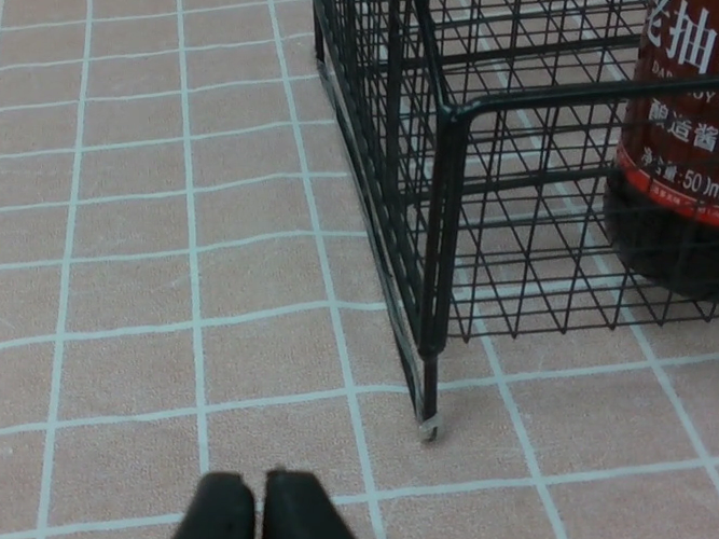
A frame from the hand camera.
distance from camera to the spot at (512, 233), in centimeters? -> 35.8 centimeters.
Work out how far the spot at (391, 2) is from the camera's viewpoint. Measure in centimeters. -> 25.9 centimeters.
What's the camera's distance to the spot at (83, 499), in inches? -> 10.9 inches.
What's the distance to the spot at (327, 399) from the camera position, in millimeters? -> 307 millimeters.
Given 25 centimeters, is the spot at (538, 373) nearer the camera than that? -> No.
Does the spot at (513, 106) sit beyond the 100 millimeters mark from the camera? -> Yes.
